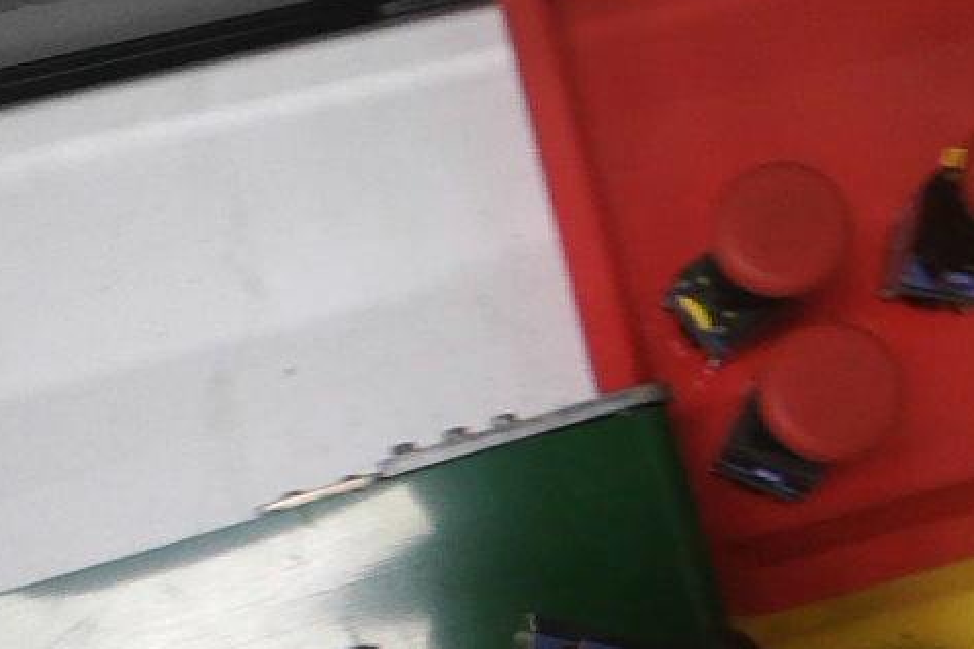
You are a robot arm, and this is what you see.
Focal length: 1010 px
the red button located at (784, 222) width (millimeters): 35
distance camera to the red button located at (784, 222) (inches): 11
